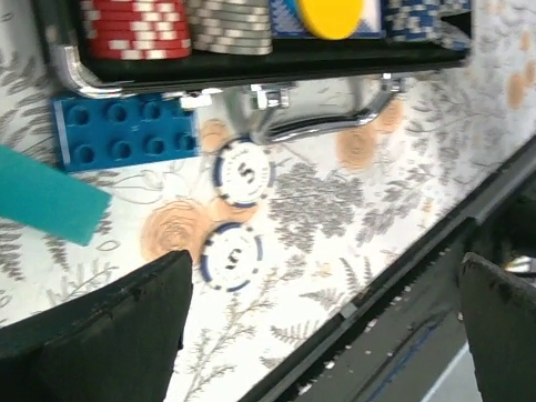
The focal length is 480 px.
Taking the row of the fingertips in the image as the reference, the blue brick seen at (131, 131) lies above it.
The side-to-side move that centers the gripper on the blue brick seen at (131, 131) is 8.6 cm left.
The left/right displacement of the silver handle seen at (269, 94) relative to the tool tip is 2.8 cm left.
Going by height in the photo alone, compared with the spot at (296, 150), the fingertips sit lower.
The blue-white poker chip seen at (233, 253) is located 13.7 cm from the end effector's fingertips.
